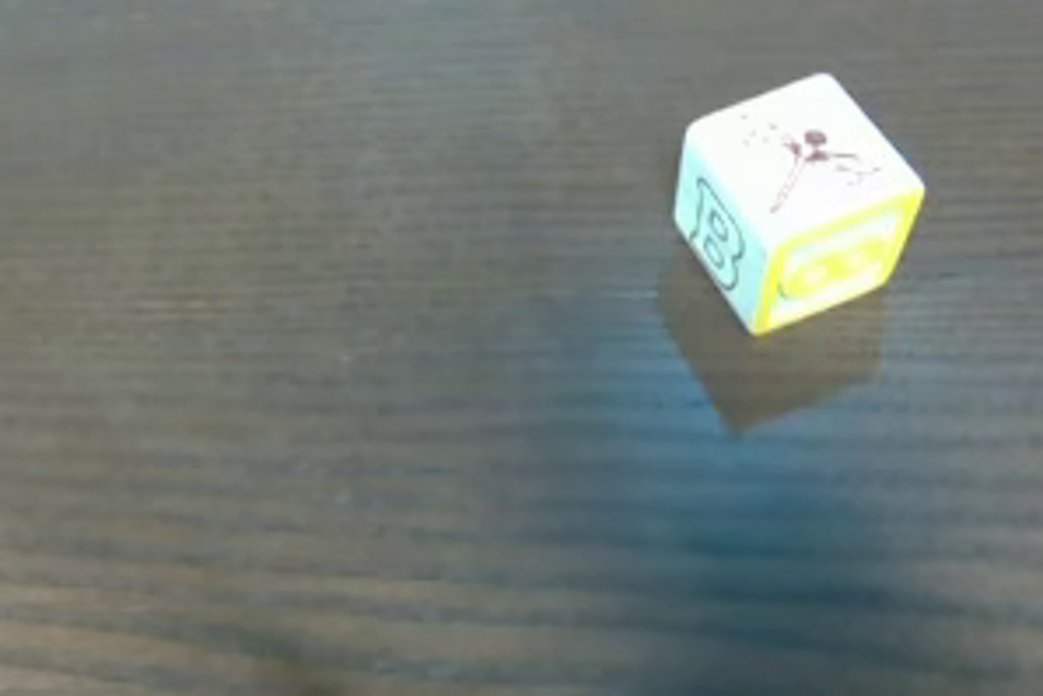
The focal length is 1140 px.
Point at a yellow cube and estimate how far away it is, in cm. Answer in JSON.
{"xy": [796, 211], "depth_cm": 19.3}
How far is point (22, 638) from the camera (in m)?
0.204
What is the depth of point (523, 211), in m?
0.238
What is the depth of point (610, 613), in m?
0.193
